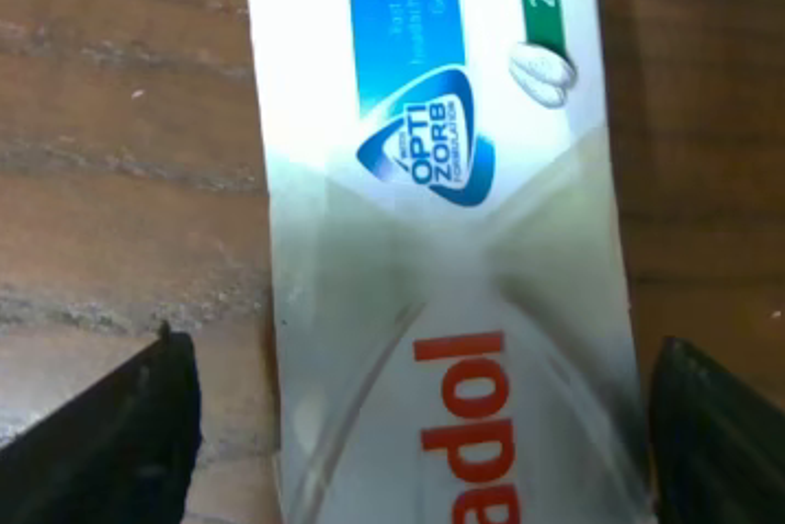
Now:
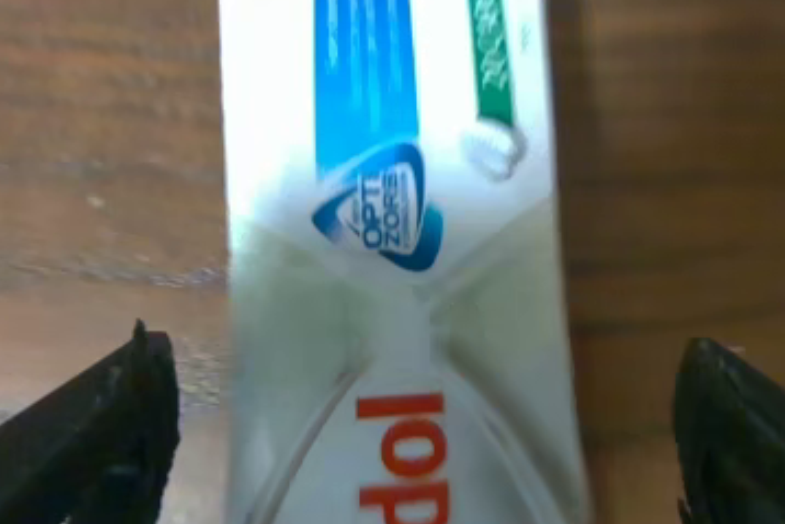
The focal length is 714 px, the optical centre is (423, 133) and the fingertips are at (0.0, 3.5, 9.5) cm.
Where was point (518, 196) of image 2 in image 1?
[571, 125]
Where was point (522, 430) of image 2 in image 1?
[585, 366]
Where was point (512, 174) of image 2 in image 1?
[564, 101]
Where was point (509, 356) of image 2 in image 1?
[568, 292]
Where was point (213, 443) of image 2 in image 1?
[249, 355]
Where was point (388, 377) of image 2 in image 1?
[445, 317]
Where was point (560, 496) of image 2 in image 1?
[623, 430]
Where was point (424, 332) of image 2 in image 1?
[480, 269]
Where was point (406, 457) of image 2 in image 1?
[468, 397]
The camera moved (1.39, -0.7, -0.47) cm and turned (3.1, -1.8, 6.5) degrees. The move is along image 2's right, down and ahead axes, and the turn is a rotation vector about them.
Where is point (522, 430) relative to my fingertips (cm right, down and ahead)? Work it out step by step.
In image 1: (585, 366)
Lens distortion: small
Without the rotation = (585, 366) rotated by (-3.1, 1.8, -6.5) degrees = (640, 390)
Shift in x = 640 - 522 = 118 px
Pixels from centre = 640 - 423 = 217 px
Depth = (focal length × move right - pixels from centre × move ahead) / shift = (714 × 1.39 - 217 × (-0.47)) / 118 = (992.46 - (-101.99)) / 118 = 1094.45 / 118 = 9.3 cm
Right of the camera = (x - centre x) × depth / focal length = (522 - 423) × 9.3 / 714 = 1.3 cm
Down from the camera = (y - centre y) × depth / focal length = (430 - 133) × 9.3 / 714 = 3.9 cm
From the fingertips = (right, down, depth) - fingertips = (1.3, 3.9, 9.3) - (0.0, 3.5, 9.5) = (1.3, 0.4, -0.2) cm
Between the fingers? yes
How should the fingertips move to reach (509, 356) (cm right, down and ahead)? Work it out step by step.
In image 1: (568, 292)
Lens distortion: small
Without the rotation = (568, 292) rotated by (-3.1, 1.8, -6.5) degrees = (613, 315)
Shift in x = 613 - 509 = 104 px
Pixels from centre = 613 - 423 = 190 px
Depth = (focal length × move right - pixels from centre × move ahead) / shift = (714 × 1.39 - 190 × (-0.47)) / 104 = (992.46 - (-89.3)) / 104 = 1081.76 / 104 = 10.4 cm
Right of the camera = (x - centre x) × depth / focal length = (509 - 423) × 10.4 / 714 = 1.3 cm
Down from the camera = (y - centre y) × depth / focal length = (356 - 133) × 10.4 / 714 = 3.2 cm
From the fingertips = (right, down, depth) - fingertips = (1.3, 3.2, 10.4) - (0.0, 3.5, 9.5) = (1.3, -0.3, 0.9) cm
Between the fingers? maybe
